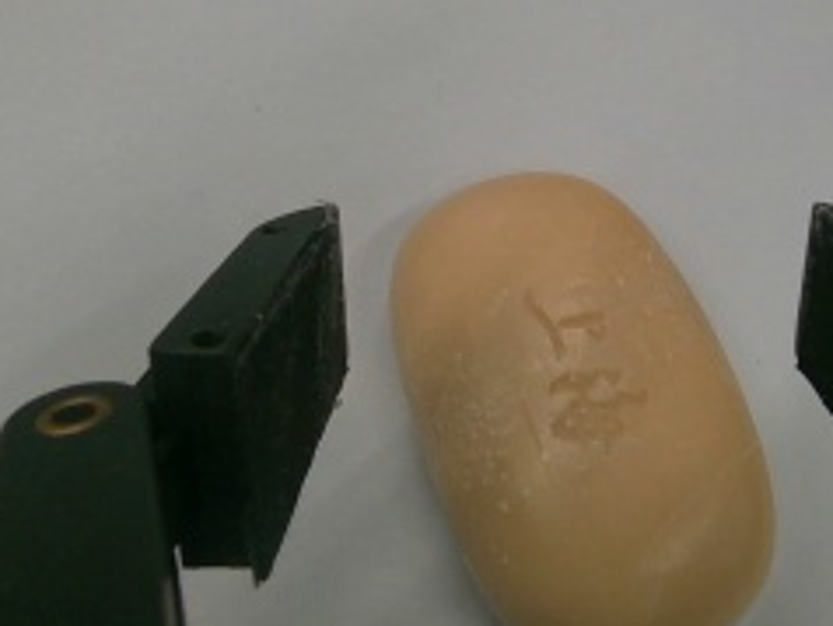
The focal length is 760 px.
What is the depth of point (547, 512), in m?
0.122
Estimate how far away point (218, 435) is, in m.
0.068
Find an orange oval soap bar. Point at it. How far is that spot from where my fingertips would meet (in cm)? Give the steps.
Where the fingertips would meet: pixel (562, 257), depth ~ 11.2 cm
Orange oval soap bar: pixel (582, 400), depth ~ 13.1 cm
Ahead = object depth - fingertip depth = 13.1 - 11.2 = 1.9 cm
Right of the fingertips ~ 0.5 cm
Down from the fingertips ~ 2.6 cm
Straight-line distance = sqrt(ahead**2 + right**2 + down**2) = sqrt(1.9**2 + 0.5**2 + 2.6**2) = 3.3 cm
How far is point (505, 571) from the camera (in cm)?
12.2
